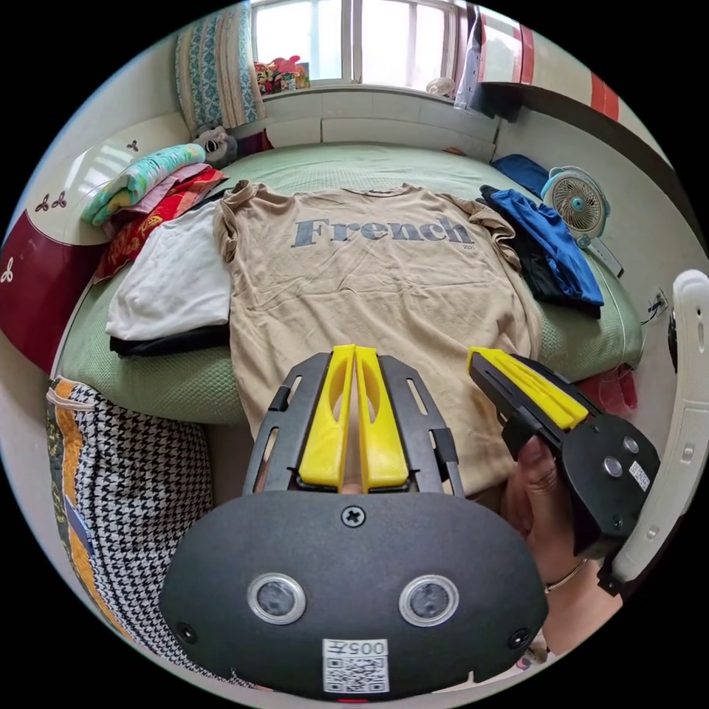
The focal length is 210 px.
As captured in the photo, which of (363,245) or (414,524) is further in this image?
(363,245)

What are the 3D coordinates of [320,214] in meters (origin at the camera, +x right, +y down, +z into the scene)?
(-0.081, -0.321, 0.393)

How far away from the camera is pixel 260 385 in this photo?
0.800 feet

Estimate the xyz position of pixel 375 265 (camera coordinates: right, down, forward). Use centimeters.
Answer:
(3.1, -15.6, 32.6)

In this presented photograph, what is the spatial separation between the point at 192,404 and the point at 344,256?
355 millimetres

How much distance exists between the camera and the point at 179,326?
0.240 m

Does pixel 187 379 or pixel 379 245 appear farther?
pixel 379 245

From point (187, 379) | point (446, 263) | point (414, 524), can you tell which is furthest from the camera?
point (446, 263)

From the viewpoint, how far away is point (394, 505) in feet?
0.159

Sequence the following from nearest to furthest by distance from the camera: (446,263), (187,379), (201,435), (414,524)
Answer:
(414,524)
(187,379)
(446,263)
(201,435)

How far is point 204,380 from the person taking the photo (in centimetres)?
26.1

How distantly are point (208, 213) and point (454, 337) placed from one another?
53.0 cm

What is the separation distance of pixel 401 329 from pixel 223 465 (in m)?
0.736

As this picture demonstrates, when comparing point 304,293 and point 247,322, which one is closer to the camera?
point 247,322

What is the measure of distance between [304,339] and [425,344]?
159 mm

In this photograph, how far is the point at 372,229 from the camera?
373mm

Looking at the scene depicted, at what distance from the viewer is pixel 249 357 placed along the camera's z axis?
0.250m

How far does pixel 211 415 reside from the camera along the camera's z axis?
0.904 ft

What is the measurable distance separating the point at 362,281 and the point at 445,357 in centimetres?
16.7

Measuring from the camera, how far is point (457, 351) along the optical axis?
252mm

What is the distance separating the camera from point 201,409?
0.268 metres

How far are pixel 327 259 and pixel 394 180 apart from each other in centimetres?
47.2

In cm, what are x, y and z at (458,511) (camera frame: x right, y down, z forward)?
(2.9, 4.4, 4.6)
